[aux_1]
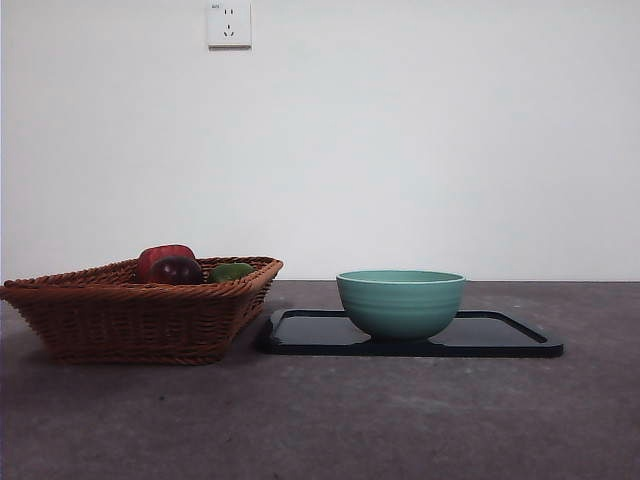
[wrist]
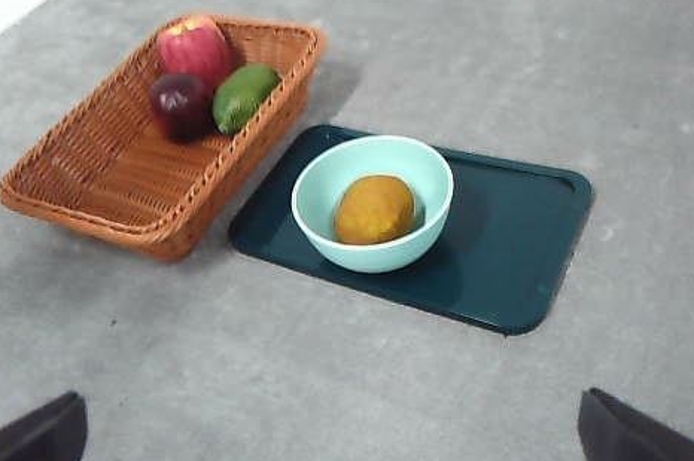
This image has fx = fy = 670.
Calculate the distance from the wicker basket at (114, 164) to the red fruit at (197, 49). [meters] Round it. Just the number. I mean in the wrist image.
0.14
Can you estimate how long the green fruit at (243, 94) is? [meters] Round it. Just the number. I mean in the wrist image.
0.08
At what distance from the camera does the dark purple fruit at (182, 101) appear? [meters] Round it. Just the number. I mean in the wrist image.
0.61
